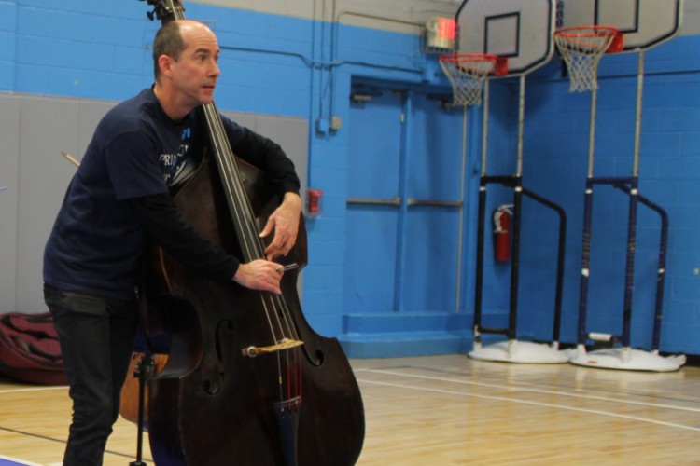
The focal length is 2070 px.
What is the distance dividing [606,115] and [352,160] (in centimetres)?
188

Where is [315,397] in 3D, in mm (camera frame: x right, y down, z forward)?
(-87, 420, 5272)

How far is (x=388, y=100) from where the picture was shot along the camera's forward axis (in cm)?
1447

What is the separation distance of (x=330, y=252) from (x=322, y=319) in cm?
44

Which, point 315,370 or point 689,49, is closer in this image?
point 315,370

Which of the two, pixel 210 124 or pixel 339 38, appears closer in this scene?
pixel 210 124

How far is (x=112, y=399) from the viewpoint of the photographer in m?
4.77

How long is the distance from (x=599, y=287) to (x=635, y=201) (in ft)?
4.98

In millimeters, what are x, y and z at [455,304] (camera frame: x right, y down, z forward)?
(780, 526, 15230)

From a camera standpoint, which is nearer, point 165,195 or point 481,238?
point 165,195

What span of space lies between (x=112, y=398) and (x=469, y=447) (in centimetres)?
333

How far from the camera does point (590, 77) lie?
13.6 metres

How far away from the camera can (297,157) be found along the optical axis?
12940mm

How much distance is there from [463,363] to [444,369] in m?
0.61

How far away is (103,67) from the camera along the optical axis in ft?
38.2

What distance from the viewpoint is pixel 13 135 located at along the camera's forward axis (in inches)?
423

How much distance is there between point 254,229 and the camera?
5121 mm

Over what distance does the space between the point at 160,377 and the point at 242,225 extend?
462 mm

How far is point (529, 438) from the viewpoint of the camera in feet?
27.4

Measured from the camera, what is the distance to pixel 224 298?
16.4 feet

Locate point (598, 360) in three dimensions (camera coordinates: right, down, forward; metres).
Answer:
(1.61, 0.83, 13.40)
